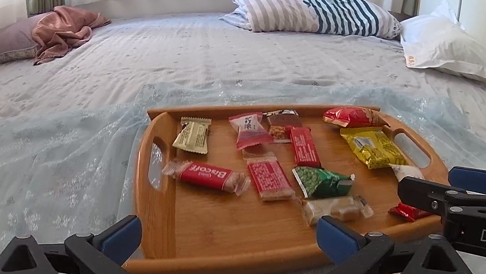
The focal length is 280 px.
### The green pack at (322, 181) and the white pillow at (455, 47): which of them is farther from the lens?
Looks like the white pillow.

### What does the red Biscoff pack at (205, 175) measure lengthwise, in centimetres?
I make the red Biscoff pack at (205, 175) about 9.2 centimetres.

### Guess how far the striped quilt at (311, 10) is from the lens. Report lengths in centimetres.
That's 109.5 centimetres.

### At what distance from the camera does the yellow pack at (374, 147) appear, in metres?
0.330 metres or so.

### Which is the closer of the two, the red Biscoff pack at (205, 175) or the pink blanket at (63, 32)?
The red Biscoff pack is nearer the lens.

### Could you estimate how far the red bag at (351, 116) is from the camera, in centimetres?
I'd say 35.2 centimetres.

